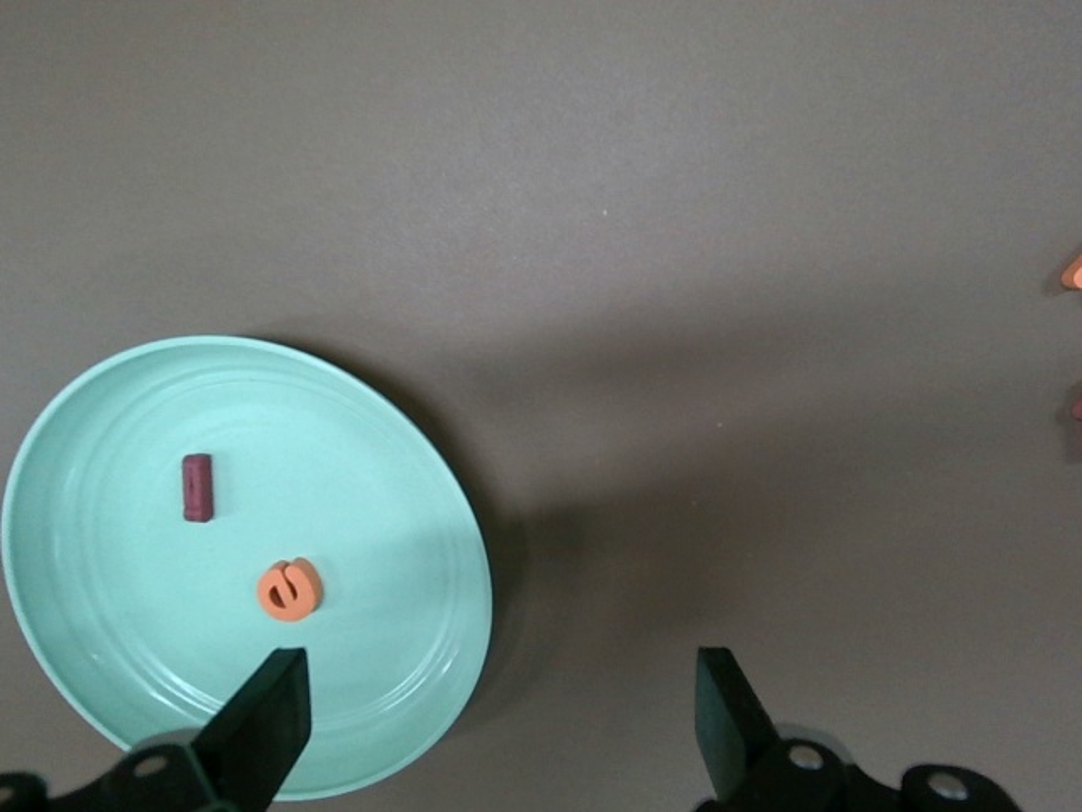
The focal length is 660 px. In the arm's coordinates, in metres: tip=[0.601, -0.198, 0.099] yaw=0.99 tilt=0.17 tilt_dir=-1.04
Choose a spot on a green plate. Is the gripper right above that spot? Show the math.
Green plate: at (144, 621)
Spot straight below the gripper: (540, 504)
Offset right in the picture ~ -0.172 m
Offset up in the picture ~ -0.051 m
Picture right, in the arm's axes = (cos(yaw), sin(yaw)) = (cos(0.99), sin(0.99)) = (0.549, 0.836)
Picture up, in the arm's axes = (-sin(yaw), cos(yaw)) = (-0.836, 0.549)
Move = offset right * picture right + offset up * picture up = -0.172 * (0.549, 0.836) + (-0.051) * (-0.836, 0.549) = (-0.052, -0.172) m
Goal = tip + move = (0.601, -0.198) + (-0.052, -0.172) = (0.549, -0.370) m
Distance to move = sqrt((-0.052)**2 + (-0.172)**2) = 0.180 m
Lined up (within 0.02 m)? 0.180 >= 0.02, so no
